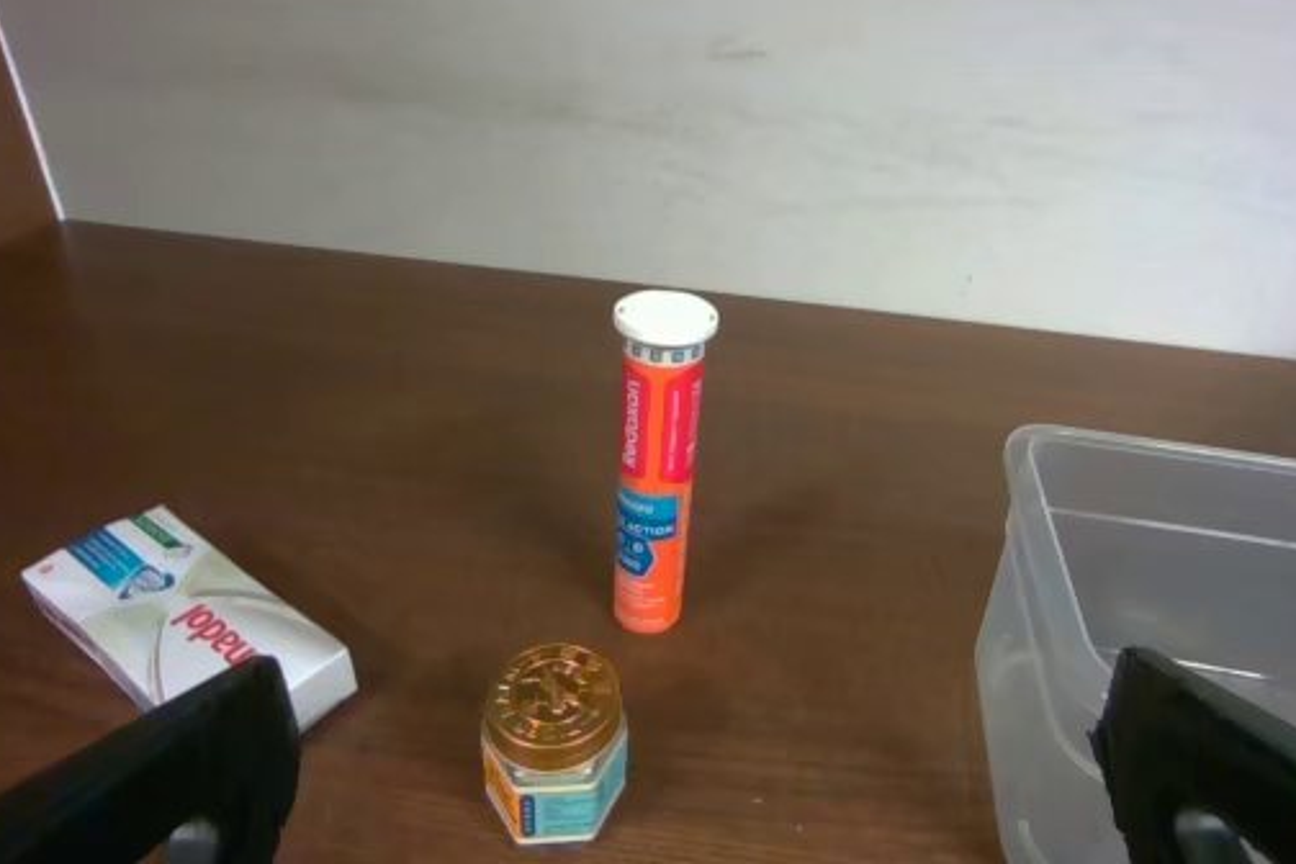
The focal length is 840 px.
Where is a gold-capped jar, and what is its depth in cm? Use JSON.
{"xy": [554, 713], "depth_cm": 23.7}
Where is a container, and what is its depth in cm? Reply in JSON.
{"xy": [662, 320], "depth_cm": 27.7}
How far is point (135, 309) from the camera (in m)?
0.538
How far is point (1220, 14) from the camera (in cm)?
51.4
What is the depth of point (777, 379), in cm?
52.6
